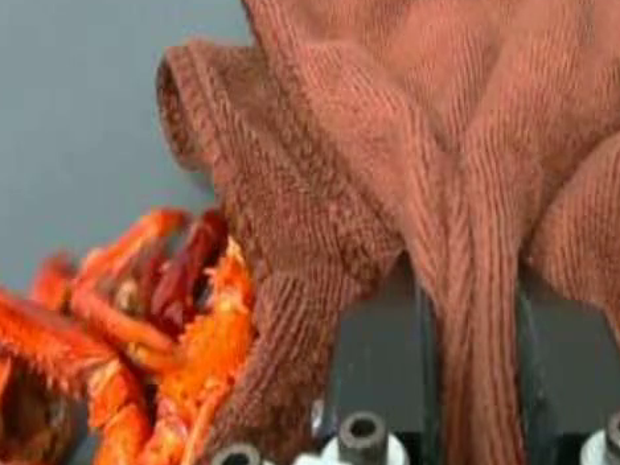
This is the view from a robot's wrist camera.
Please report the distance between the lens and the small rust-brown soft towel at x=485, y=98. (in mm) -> Roughly 149 mm.
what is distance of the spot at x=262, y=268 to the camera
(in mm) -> It's roughly 147 mm from the lens.
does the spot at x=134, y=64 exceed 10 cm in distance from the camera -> Yes.
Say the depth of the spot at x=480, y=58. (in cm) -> It's roughly 16.0 cm from the lens.
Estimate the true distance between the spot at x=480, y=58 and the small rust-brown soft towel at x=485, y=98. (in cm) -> Close to 1.5 cm.
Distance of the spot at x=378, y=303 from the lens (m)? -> It's roughly 0.111 m from the lens.
